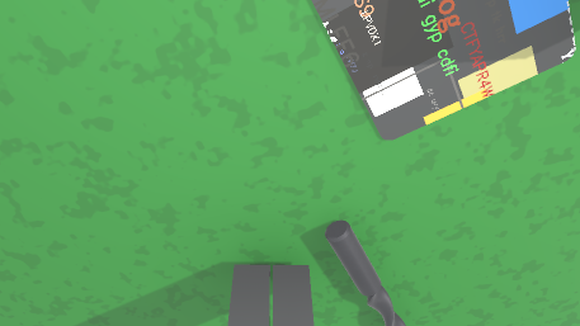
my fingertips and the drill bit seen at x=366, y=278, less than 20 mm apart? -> No
